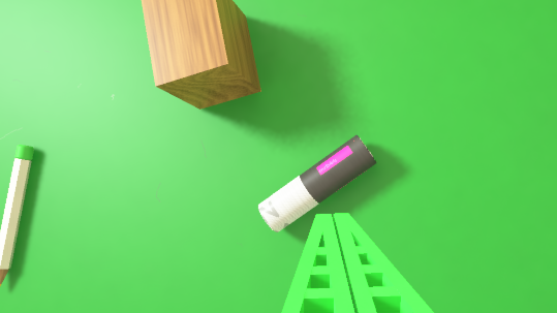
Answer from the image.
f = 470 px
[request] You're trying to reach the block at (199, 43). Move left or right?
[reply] left
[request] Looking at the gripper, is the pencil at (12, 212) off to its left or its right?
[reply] left
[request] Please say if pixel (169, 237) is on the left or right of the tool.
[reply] left
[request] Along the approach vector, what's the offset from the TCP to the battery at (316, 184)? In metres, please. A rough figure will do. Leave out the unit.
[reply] 0.12
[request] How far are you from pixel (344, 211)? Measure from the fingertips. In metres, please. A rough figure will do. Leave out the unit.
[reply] 0.13
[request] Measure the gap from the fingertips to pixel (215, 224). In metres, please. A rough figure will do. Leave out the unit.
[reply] 0.16
